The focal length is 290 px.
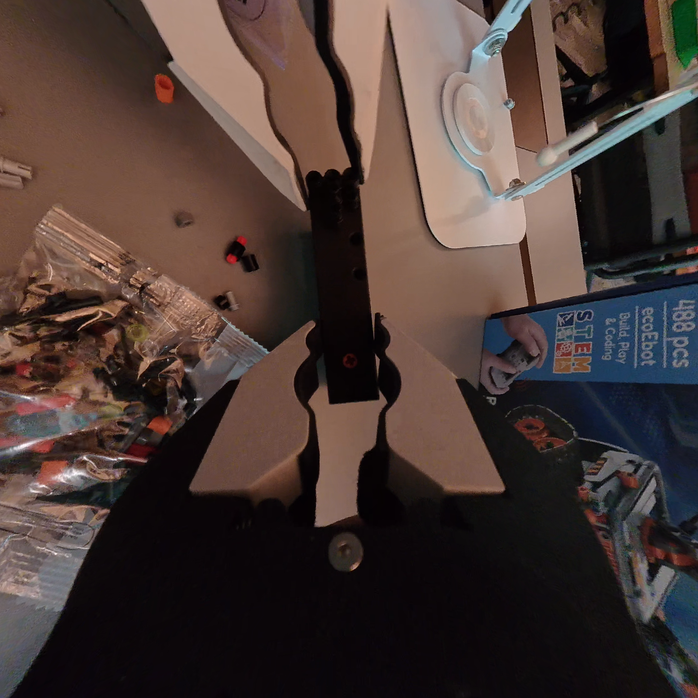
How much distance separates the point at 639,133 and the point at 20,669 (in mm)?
1589

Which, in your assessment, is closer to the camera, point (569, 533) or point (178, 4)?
point (569, 533)

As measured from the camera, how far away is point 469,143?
26.6cm

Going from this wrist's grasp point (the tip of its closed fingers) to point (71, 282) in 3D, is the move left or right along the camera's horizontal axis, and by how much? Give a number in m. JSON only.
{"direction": "left", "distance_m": 0.111}

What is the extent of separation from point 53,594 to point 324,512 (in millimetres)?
122

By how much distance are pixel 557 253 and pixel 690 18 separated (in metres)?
1.61

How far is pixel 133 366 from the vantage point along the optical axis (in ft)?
0.41

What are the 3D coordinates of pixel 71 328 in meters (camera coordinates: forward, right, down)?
(0.112, -0.106, -0.008)

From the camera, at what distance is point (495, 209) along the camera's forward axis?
0.984ft

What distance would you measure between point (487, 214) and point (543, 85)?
25.2 cm

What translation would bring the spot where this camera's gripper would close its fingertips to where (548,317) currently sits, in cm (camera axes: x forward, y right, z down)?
(8.3, 16.0, -1.0)

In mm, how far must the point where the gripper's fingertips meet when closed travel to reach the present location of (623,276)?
1450

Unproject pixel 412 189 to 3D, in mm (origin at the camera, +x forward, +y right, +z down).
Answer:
(240, 52, -130)

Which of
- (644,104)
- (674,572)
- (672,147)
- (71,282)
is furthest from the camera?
(672,147)

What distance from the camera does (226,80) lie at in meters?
0.09

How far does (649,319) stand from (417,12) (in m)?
0.30

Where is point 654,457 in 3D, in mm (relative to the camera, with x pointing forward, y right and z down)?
(165, 172, 61)

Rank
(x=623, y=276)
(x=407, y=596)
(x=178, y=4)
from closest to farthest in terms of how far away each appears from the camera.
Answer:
(x=407, y=596), (x=178, y=4), (x=623, y=276)

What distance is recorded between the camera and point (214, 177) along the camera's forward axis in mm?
157

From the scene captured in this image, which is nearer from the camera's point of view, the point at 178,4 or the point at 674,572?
the point at 178,4

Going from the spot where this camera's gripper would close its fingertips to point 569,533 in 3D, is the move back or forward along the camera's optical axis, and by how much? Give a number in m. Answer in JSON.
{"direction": "back", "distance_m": 0.096}

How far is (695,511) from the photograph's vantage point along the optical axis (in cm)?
14.8

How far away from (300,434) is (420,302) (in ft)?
0.62

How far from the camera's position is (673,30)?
1.11m

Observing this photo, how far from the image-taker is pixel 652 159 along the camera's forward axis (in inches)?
36.96

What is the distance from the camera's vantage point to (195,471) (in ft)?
0.22

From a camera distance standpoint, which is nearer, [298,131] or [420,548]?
[420,548]
